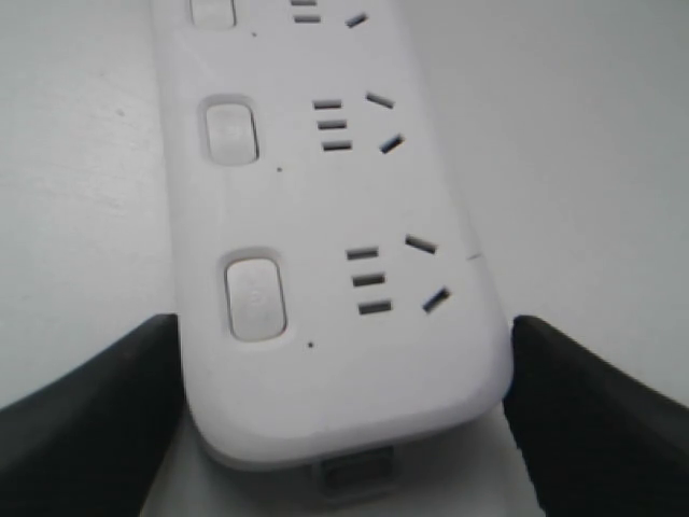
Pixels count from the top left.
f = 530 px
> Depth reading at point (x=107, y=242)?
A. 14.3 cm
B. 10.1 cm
A
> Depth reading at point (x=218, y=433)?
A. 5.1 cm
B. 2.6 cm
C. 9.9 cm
C
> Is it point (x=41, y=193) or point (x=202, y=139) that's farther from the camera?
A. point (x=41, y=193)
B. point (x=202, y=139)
A
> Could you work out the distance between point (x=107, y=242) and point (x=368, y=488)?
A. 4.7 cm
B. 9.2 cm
B
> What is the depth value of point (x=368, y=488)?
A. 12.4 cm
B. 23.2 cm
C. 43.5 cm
A
